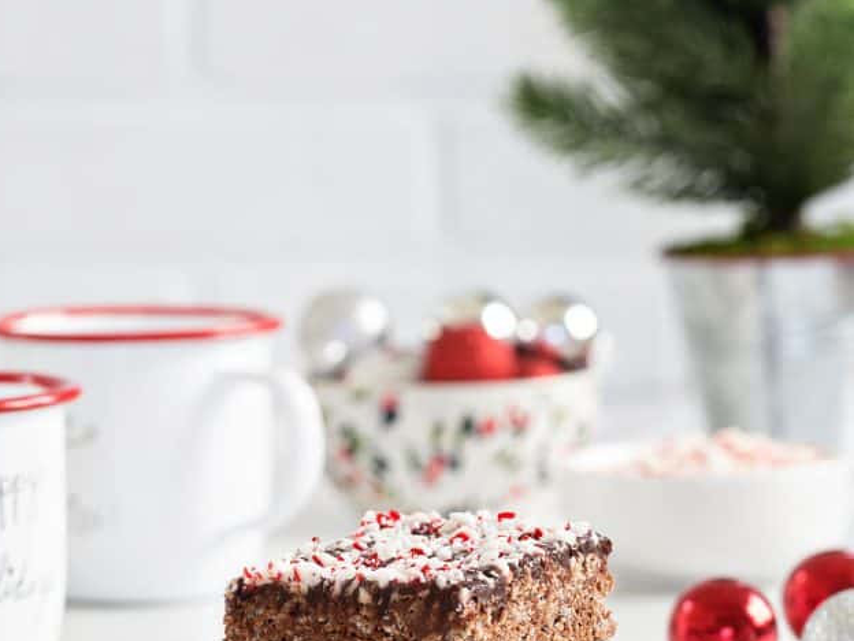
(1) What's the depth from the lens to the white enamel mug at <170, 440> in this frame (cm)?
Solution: Estimated at 96.8 centimeters.
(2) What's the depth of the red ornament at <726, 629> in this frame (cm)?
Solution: Estimated at 87.6 centimeters.
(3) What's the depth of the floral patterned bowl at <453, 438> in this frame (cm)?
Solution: Estimated at 109.0 centimeters.
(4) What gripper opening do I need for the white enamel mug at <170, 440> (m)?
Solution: About 0.090 meters.
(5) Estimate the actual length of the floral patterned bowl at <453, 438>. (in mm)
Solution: Best guess, 92 millimeters.
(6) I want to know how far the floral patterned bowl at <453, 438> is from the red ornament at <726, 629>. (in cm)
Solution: Just about 22.7 centimeters.
